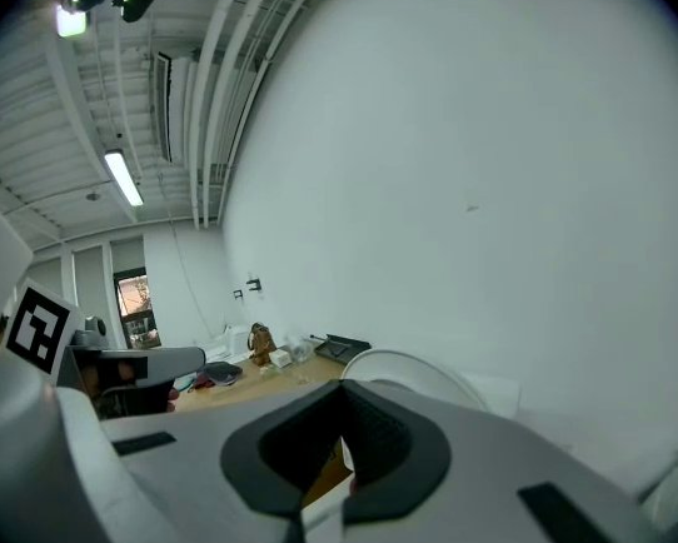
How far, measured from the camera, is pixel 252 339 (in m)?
0.84

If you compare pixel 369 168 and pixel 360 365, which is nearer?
pixel 360 365

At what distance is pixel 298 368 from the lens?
696 mm

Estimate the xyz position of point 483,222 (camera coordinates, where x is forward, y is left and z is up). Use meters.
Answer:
(0.332, -0.297, 0.106)

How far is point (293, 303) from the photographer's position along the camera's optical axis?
3.651 ft

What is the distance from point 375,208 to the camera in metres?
0.55

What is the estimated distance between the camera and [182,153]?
64.68 inches

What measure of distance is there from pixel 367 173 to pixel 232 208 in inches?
90.15

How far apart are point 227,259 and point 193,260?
2.186ft

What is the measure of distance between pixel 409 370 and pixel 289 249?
35.92 inches

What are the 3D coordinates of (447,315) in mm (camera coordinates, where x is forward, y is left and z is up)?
(419, -266, -106)

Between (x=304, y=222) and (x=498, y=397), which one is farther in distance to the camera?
(x=304, y=222)

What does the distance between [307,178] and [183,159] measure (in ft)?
7.64

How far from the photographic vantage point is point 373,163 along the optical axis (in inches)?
20.68

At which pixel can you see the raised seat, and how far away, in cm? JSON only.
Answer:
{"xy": [419, 372], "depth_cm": 25.1}

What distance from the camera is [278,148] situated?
100.8 cm

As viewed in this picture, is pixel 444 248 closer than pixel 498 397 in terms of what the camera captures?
No

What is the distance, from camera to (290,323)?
1.20m
